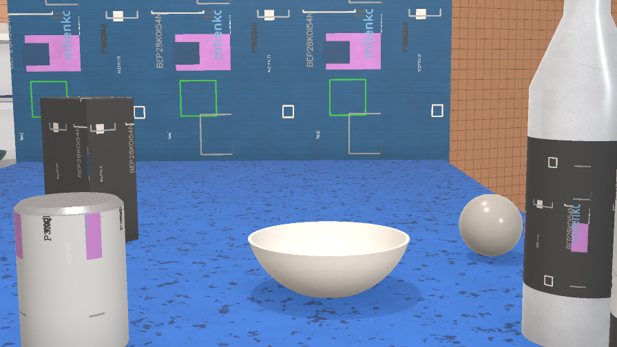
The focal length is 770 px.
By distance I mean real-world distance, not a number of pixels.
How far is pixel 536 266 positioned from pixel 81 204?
0.324 meters

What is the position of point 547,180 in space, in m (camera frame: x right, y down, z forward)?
(0.168, 0.005, 0.540)

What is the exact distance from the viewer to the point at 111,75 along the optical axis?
5.602ft

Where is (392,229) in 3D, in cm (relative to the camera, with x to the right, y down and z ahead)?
(8.0, 5.4, 73.7)

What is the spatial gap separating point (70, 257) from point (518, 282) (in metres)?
0.417

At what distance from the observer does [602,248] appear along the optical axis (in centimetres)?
53.0

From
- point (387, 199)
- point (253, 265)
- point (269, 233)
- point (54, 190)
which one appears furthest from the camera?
point (387, 199)

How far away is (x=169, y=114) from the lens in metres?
1.718

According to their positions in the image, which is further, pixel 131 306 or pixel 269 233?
pixel 269 233

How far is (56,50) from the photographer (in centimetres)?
170.1

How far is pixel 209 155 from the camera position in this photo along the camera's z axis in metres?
1.730

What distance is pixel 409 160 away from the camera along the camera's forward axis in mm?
1722

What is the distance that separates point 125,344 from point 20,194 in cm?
80.3

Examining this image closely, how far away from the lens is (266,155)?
5.673ft

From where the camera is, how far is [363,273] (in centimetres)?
64.7

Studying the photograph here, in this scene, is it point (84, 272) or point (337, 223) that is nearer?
point (84, 272)

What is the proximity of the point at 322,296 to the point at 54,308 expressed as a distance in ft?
0.798
